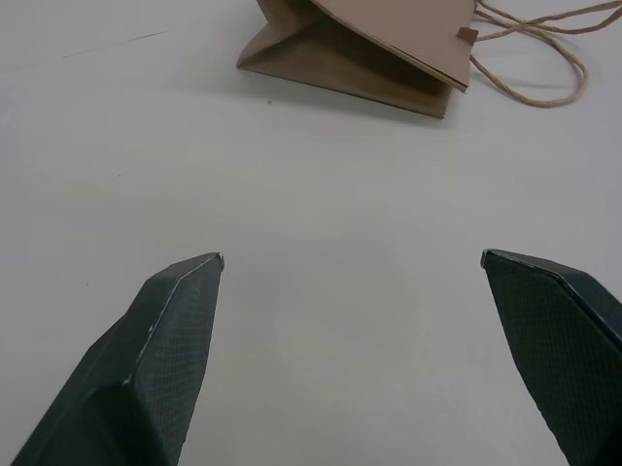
Operator: Could you estimate how far the surface at x=583, y=449 is from the camera? (Unit: centimetres) Leave out the unit.
Robot: 6.4
Operator: Could you estimate how far the surface at x=174, y=439 is from the camera? (Unit: centimetres) Leave out the unit.
Robot: 6.4
Operator: Could you estimate how far the surface at x=540, y=39 is from the camera? (Unit: centimetres) Leave out the unit.
Robot: 28.6
Operator: Could you estimate how far the surface at x=559, y=43 is from the camera? (Unit: centimetres) Leave out the unit.
Robot: 27.7
Operator: Could you estimate how far the surface at x=546, y=58 is from the camera? (Unit: centimetres) Leave out the unit.
Robot: 27.3
Operator: Could you estimate how far the surface at x=256, y=63 is from the camera? (Unit: centimetres) Leave out the unit.
Robot: 25.7
Operator: 64cm: is the surface at x=569, y=83 farther than that from the camera?
Robot: no
